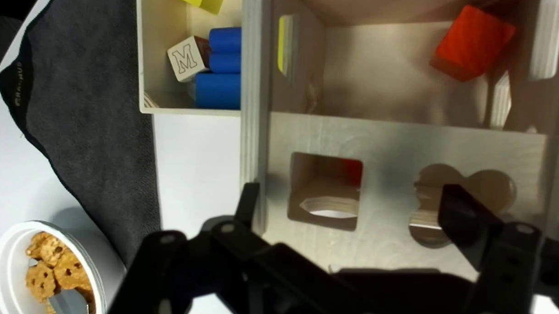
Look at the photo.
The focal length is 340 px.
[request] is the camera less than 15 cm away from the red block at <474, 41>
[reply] No.
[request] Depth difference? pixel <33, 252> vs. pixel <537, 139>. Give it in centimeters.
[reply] My estimate is 24.9 cm.
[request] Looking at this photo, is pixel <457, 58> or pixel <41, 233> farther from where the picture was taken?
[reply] The farther one is pixel <41, 233>.
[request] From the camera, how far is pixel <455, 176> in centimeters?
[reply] The camera is 14.8 cm from pixel <455, 176>.
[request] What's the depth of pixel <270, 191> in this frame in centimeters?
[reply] 16.6 cm from the camera.
